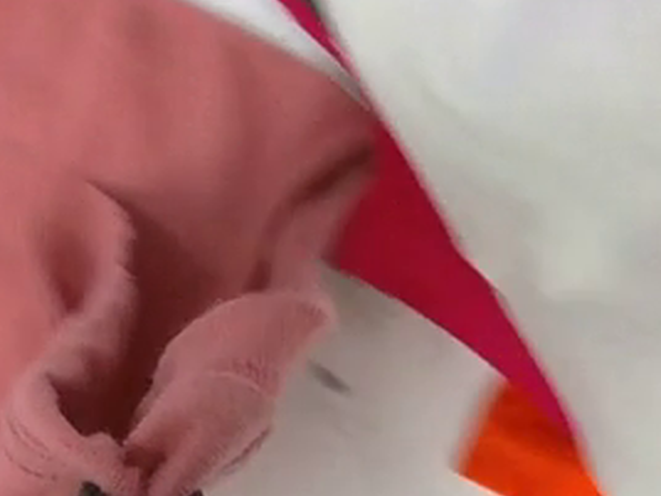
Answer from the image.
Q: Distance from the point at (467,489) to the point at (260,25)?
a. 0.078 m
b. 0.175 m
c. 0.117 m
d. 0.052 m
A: b
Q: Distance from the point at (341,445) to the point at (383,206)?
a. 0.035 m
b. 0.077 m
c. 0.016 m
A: b
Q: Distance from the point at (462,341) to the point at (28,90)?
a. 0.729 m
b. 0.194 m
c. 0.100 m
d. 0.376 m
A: b
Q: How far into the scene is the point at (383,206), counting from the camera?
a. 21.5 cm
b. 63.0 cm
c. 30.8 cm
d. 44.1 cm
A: c
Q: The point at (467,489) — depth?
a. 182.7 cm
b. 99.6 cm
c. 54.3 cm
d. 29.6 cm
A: d
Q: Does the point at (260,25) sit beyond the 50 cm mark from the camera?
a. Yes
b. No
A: b
